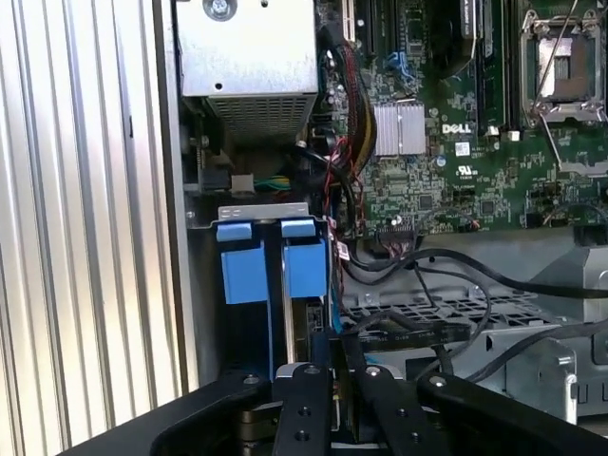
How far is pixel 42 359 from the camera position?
32.6 centimetres

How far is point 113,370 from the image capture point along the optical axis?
1.098 ft

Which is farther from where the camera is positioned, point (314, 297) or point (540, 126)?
point (540, 126)

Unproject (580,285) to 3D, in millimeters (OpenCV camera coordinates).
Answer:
(199, 38, 267)

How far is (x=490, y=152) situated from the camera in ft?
1.101

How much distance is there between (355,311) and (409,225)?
0.294 ft

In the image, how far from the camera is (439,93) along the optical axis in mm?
327

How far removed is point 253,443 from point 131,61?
0.335 meters

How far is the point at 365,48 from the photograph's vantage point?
1.043ft

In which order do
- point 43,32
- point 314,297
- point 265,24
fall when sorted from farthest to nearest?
1. point 43,32
2. point 314,297
3. point 265,24

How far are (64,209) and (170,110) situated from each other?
0.718 feet

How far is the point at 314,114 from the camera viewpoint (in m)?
0.313

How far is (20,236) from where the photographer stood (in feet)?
1.046

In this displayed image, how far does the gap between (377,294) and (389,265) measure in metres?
0.034

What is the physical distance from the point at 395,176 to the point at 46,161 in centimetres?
30.1

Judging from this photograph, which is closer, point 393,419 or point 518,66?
point 393,419

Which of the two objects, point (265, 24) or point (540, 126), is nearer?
point (265, 24)

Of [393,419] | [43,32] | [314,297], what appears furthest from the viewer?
[43,32]

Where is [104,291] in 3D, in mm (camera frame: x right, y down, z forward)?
(-175, 51, 331)

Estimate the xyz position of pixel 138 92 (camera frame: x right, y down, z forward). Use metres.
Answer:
(-0.144, -0.123, 0.326)

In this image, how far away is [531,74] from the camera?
1.092ft

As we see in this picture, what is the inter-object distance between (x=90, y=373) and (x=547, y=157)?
458 millimetres

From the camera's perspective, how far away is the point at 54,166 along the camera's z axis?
32.0cm
